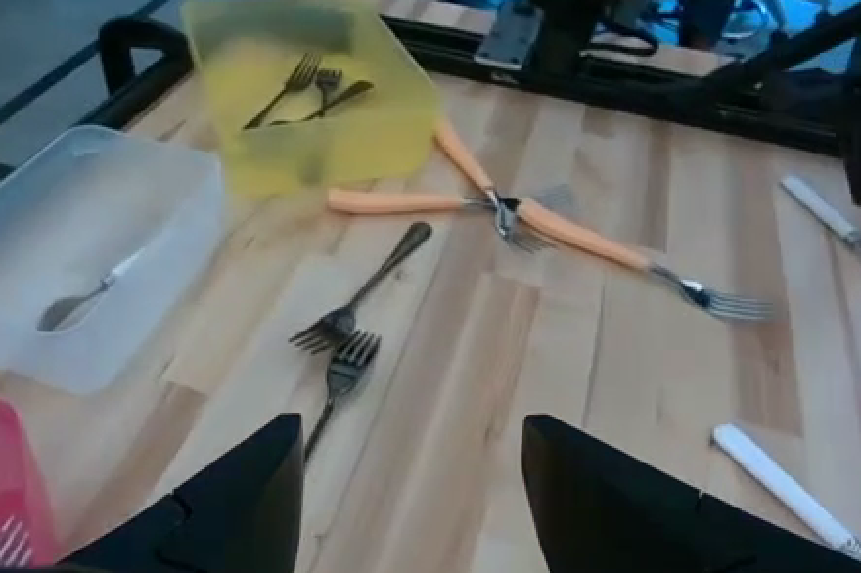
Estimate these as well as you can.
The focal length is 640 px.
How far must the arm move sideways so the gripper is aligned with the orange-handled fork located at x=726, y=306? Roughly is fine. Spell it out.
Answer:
Right by twenty-six centimetres
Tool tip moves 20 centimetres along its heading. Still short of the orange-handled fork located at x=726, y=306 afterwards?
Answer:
Yes
